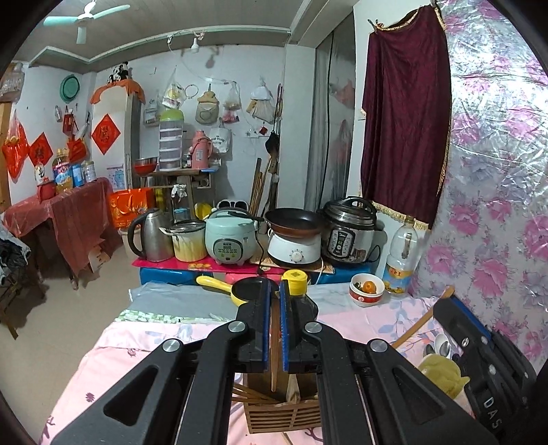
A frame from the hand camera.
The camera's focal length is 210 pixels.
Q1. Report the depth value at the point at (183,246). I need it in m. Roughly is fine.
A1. About 0.82 m

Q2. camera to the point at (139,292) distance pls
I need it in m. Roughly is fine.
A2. About 0.64 m

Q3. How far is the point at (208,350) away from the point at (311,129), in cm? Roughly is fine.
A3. About 221 cm

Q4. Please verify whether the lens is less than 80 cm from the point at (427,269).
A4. Yes

